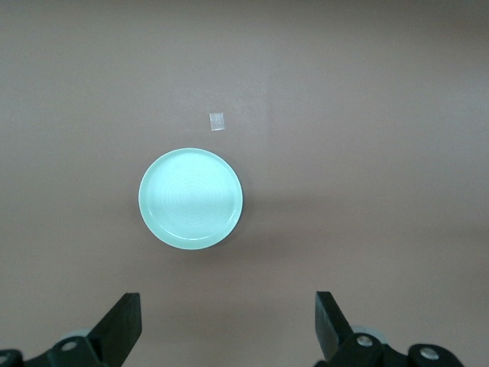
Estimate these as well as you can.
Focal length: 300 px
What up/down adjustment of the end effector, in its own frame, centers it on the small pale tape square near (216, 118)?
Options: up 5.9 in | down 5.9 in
up 5.9 in
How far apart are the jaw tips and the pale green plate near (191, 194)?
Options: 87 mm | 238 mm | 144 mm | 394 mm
394 mm
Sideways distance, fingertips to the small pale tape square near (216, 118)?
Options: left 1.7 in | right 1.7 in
left 1.7 in
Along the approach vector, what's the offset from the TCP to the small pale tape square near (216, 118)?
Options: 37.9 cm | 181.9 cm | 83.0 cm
37.9 cm
